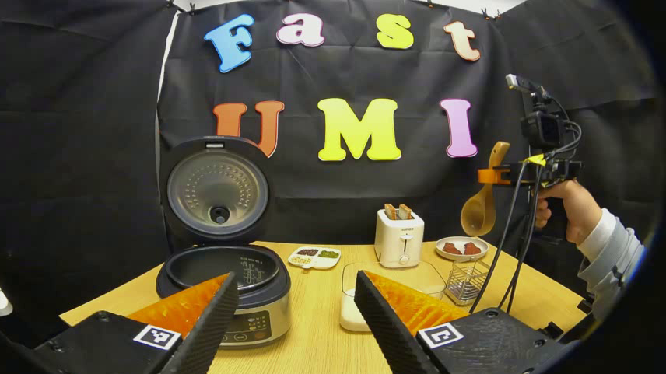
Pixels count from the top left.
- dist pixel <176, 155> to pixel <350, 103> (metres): 0.76
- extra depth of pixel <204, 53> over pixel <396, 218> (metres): 0.16
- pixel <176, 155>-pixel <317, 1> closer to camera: pixel <176, 155>
